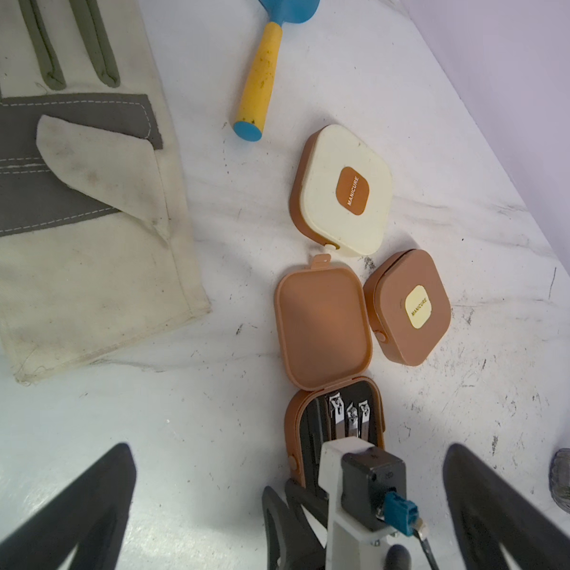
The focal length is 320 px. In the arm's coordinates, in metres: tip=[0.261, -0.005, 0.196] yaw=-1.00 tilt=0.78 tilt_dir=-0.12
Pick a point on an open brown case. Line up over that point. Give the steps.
Open brown case: at (321, 328)
Going straight down, the gripper lands at: (168, 373)
Gap right in the picture ≈ 0.143 m
Gap up in the picture ≈ 0.028 m
Picture right, in the arm's axes = (cos(yaw), sin(yaw)) = (cos(-1.00), sin(-1.00)) = (0.540, -0.841)
Picture up, in the arm's axes = (-sin(yaw), cos(yaw)) = (0.841, 0.540)
Move = gap right · picture right + gap up · picture up = 0.143 · (0.540, -0.841) + 0.028 · (0.841, 0.540) = (0.101, -0.105) m
Target = tip + move = (0.261, -0.005) + (0.101, -0.105) = (0.362, -0.110) m
Length of the move = √(0.101² + (-0.105)²) = 0.146 m
Lined up before moving (within 0.02 m)? 0.146 ≥ 0.02, so no
